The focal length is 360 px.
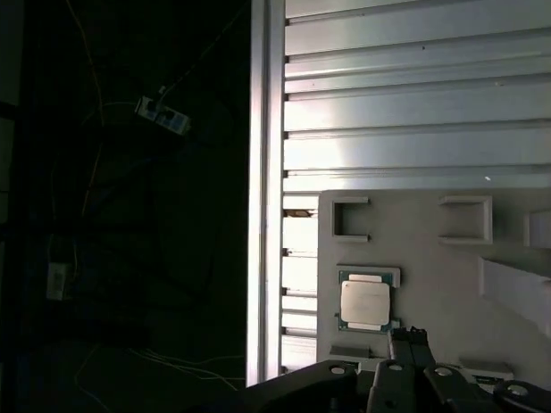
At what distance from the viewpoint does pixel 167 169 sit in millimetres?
1257

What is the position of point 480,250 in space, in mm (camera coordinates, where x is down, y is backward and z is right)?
(37, -298, 173)

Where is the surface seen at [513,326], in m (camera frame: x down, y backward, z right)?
(0.099, -0.288, 0.195)

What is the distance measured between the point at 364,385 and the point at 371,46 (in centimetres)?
31.6

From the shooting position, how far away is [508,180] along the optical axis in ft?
0.98

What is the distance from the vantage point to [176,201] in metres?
1.23

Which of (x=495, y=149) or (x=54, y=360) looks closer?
(x=495, y=149)

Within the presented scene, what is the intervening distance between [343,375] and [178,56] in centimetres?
135.6

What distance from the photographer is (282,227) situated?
35.0cm

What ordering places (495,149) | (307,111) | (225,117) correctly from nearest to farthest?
(495,149)
(307,111)
(225,117)

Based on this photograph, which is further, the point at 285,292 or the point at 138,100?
the point at 138,100

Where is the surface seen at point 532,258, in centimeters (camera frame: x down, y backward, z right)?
(4.2, -28.8, 21.0)

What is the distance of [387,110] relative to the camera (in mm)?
331

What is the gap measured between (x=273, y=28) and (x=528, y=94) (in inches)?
9.45

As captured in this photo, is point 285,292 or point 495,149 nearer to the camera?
point 495,149

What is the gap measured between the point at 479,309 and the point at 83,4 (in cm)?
175.3

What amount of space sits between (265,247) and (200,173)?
906 millimetres

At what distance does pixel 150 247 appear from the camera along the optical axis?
4.107 feet

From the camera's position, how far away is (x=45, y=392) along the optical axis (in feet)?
4.38

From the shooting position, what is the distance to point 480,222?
0.28 metres

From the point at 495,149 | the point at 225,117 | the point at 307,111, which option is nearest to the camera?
the point at 495,149

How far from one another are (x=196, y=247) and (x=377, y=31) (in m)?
0.98

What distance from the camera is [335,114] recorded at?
0.34m
